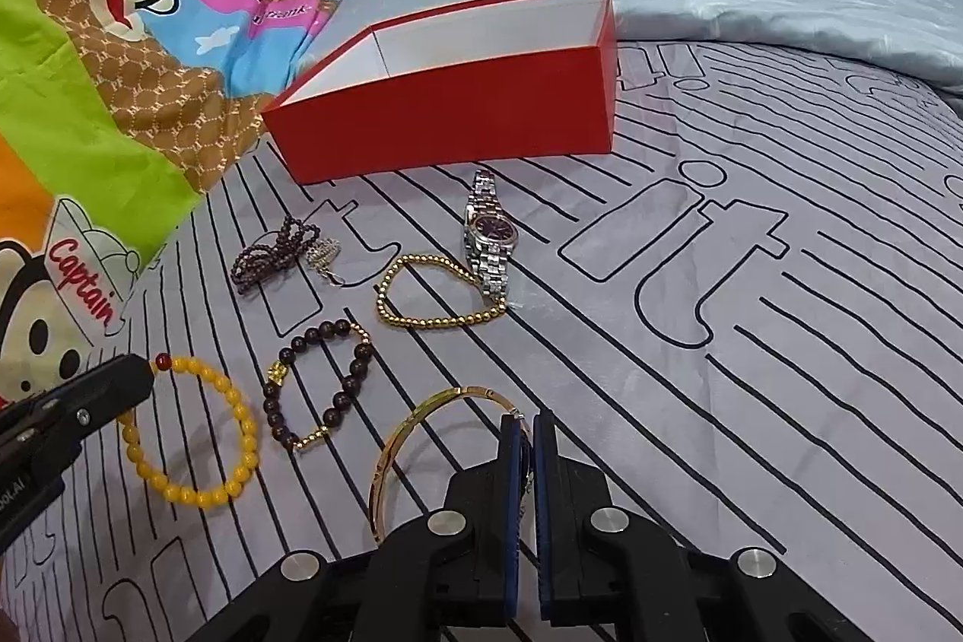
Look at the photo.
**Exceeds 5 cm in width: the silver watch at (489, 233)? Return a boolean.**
False

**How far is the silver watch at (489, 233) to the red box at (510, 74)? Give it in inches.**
That's roughly 3.5 in.

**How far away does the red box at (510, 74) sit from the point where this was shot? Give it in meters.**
It's 0.226 m away.

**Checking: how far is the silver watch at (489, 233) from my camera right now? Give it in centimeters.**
Roughly 22.1 cm.

